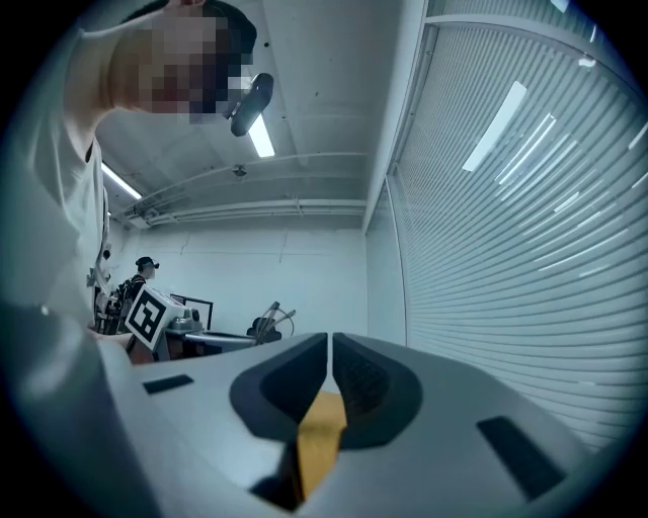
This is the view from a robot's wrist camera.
<question>In three-dimensional space, how far apart are the point at (310, 161) and the point at (253, 266)? Roughly is fine.</question>
<answer>approx. 2.0 m</answer>
<question>I'd like the distance from the camera to the point at (231, 182). Roughly is fine.</question>
<answer>approx. 2.4 m</answer>
<question>Which object, the point at (253, 266) or the point at (368, 333), has more distance to the camera?</question>
<answer>the point at (253, 266)</answer>
<question>Tell me how far into the scene the point at (252, 223) sits, measured from the camera. Roughly is fine.</question>
<answer>approx. 2.8 m</answer>
<question>I'm trying to tell which is farther from the camera, the point at (444, 226) or the point at (310, 161).</question>
<answer>the point at (310, 161)</answer>
<question>Measure the point at (231, 182) to the point at (368, 333), straight line. Roughly is fine.</question>
<answer>approx. 3.4 m</answer>
